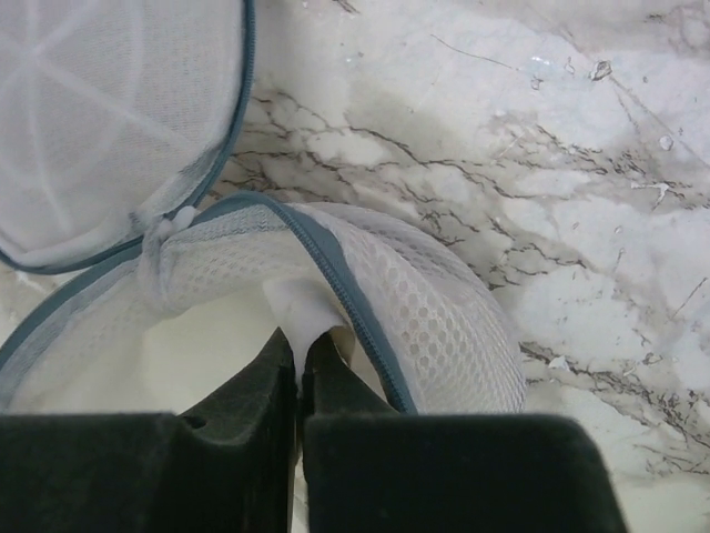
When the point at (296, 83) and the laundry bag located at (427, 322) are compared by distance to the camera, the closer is the laundry bag located at (427, 322).
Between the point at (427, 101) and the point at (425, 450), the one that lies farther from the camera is the point at (427, 101).
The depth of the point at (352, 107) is 21 centimeters.
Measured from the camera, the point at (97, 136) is 16 centimeters away.
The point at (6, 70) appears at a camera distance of 17 centimeters.
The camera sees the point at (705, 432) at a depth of 25 centimeters.
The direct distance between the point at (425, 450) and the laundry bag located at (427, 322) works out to 10 centimeters.
